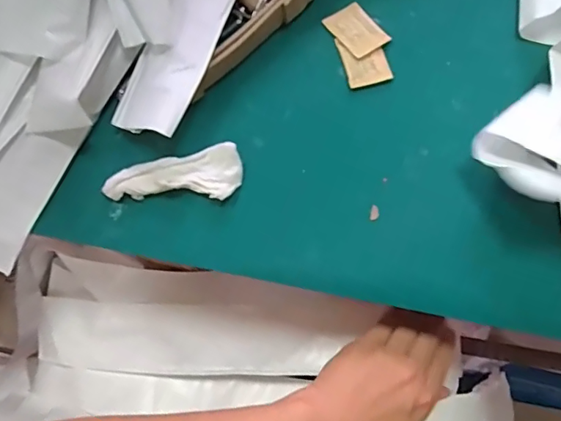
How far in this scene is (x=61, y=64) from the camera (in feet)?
1.213

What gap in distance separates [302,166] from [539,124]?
0.174m

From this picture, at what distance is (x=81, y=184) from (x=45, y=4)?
0.121m

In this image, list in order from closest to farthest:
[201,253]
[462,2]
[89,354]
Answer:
1. [201,253]
2. [462,2]
3. [89,354]

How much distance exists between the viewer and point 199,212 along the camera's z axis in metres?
0.369

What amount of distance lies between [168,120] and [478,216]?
0.772ft

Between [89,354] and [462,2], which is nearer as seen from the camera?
[462,2]

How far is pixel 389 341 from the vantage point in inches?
14.45

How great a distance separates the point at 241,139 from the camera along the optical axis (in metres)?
0.383

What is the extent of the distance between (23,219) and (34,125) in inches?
2.64

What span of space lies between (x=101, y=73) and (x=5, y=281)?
0.882 m

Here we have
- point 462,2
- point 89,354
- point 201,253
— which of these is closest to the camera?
point 201,253

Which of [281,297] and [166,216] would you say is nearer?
[166,216]

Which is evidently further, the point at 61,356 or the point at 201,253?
the point at 61,356

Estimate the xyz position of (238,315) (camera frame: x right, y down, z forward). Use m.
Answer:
(-0.036, 0.094, 0.460)

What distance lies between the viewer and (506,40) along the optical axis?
0.396 m

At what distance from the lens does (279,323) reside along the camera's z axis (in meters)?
0.456

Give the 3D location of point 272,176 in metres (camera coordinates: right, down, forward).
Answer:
(-0.005, -0.025, 0.376)

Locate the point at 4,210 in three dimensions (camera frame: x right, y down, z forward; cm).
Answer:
(-19.1, 0.0, 37.9)

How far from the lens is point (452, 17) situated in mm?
410

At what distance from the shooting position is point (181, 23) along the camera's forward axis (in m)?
0.379

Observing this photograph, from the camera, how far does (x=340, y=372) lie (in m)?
0.345

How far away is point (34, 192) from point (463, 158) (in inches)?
12.22
